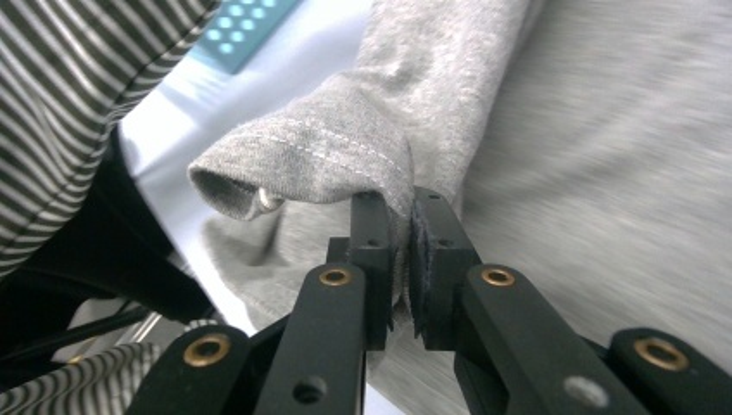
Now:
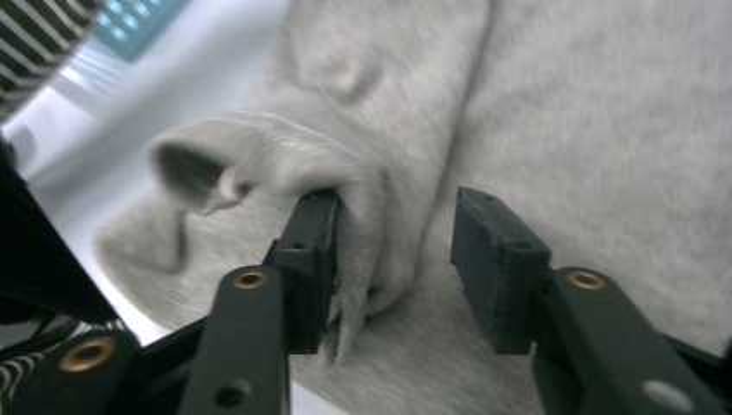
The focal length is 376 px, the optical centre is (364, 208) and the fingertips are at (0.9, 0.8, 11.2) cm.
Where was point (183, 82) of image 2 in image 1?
[277, 87]
